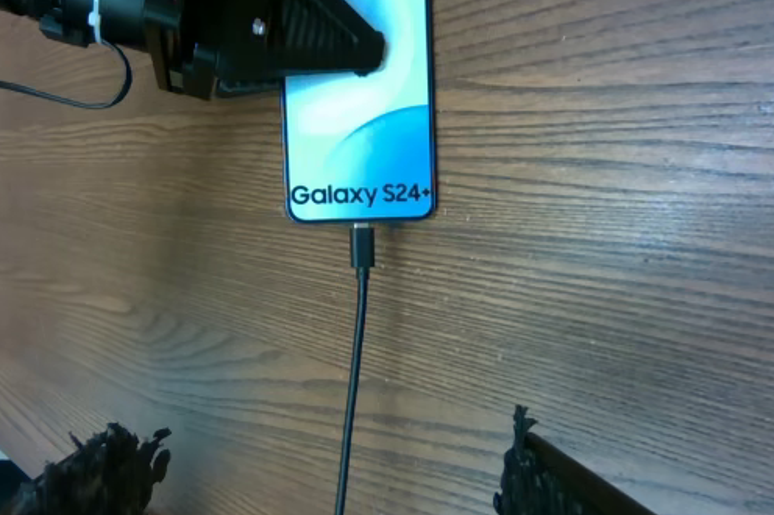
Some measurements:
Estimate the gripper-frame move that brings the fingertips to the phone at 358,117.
12 millimetres right, 36 millimetres up, 192 millimetres forward

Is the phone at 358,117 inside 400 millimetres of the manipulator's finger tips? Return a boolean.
True

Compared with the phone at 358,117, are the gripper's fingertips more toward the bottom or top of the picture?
Bottom

